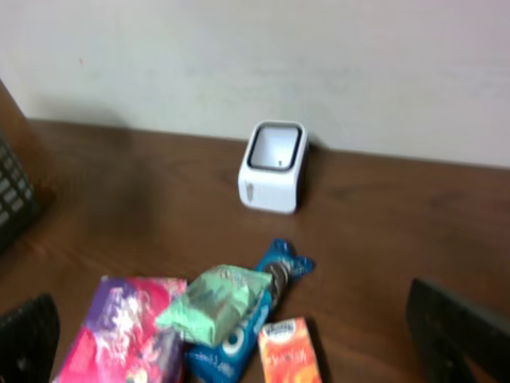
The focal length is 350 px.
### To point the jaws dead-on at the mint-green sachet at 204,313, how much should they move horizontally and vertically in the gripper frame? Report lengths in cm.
You'd move 2.1cm to the left and 18.3cm down.

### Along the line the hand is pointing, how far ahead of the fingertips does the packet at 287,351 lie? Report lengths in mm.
173mm more.

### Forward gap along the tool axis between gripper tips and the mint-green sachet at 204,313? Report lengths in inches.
Something like 7.5in.

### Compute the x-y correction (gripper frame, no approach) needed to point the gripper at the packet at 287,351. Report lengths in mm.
It's 62mm to the right and 216mm down in the gripper's frame.

